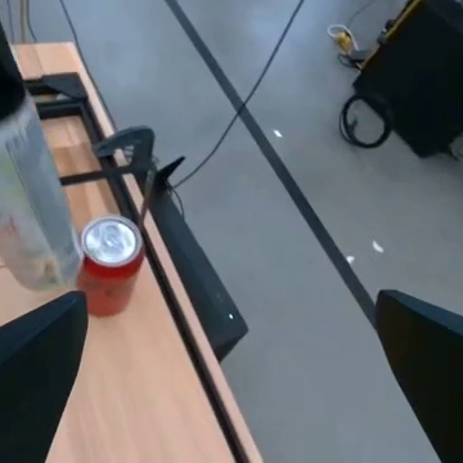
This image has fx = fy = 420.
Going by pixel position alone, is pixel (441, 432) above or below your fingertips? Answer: Below.
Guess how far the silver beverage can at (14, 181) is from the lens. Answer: 23.4cm.
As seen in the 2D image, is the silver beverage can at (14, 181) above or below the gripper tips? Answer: Above.
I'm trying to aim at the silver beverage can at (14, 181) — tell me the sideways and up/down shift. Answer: Left by 11.3cm and up by 0.0cm.
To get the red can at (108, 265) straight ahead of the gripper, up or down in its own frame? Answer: Down.
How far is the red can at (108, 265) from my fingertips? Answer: 28.1cm.
